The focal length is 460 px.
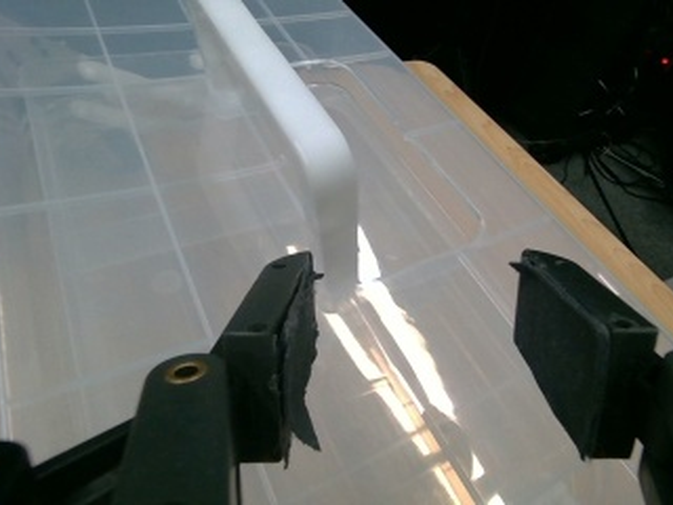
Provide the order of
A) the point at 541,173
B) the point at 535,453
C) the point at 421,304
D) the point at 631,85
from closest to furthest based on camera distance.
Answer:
1. the point at 535,453
2. the point at 421,304
3. the point at 541,173
4. the point at 631,85

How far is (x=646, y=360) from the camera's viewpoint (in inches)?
2.63

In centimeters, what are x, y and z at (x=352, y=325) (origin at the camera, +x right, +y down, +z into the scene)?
(1.2, 5.2, 32.9)

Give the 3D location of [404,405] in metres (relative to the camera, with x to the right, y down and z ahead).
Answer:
(0.046, 0.101, 0.298)

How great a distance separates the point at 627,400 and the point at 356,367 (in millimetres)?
250

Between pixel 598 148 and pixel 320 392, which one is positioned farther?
pixel 598 148

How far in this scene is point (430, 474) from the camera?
274mm

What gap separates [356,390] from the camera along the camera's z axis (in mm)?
302

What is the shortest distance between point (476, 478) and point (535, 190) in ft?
1.00

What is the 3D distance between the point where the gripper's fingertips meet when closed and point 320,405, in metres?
0.21

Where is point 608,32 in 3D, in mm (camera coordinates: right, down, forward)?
(806, -652, 1277)

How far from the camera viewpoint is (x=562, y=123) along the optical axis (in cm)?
150.9

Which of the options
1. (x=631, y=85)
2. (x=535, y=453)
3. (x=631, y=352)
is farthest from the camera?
(x=631, y=85)

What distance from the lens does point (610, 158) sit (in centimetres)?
166.5

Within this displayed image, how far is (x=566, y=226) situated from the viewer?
1.424 ft

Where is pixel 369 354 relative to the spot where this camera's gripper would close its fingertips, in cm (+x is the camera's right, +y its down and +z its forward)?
(0.4, 6.3, 20.6)

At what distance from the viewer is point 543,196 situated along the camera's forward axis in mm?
460

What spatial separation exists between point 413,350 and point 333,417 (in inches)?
2.89

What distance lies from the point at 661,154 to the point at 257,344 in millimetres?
2067

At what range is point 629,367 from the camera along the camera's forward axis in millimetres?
68

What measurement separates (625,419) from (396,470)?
229 mm

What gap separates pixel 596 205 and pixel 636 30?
55.7 cm

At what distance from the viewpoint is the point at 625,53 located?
4.628ft

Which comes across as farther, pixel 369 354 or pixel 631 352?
pixel 369 354

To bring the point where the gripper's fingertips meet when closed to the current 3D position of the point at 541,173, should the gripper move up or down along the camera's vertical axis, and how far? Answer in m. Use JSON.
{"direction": "up", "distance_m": 0.096}

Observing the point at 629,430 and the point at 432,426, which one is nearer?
the point at 629,430

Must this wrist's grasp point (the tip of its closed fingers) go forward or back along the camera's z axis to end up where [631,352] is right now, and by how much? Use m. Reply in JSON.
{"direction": "back", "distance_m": 0.044}
